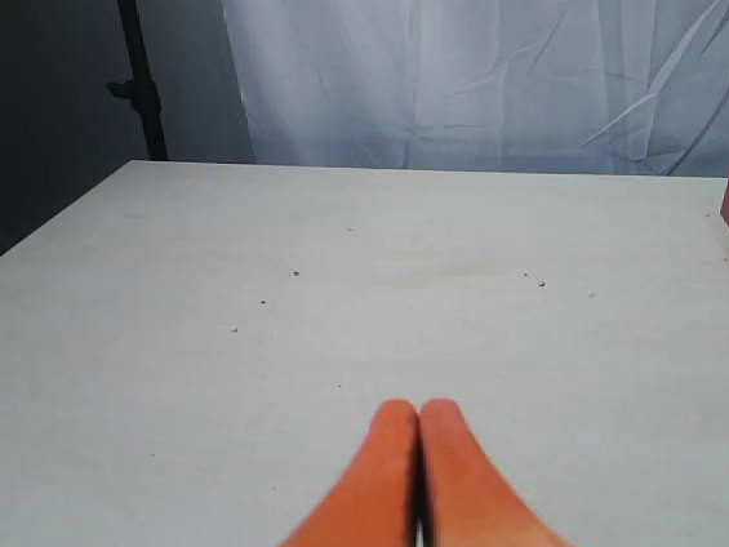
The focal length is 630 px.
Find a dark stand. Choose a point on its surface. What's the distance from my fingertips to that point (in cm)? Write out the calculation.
Where the fingertips would meet: at (420, 449), depth ≈ 12.0 cm
Dark stand: at (139, 79), depth ≈ 70.6 cm
Forward = object depth − fingertip depth = 70.6 − 12.0 = 58.6 cm
Right of the fingertips ≈ -30.1 cm
Down from the fingertips ≈ -25.4 cm
Distance = √(forward² + right² + down²) = √(58.6² + (-30.1)² + (-25.4)²) = 70.6 cm
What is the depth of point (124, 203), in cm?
63.8
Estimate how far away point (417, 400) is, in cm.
38.5
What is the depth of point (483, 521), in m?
0.076
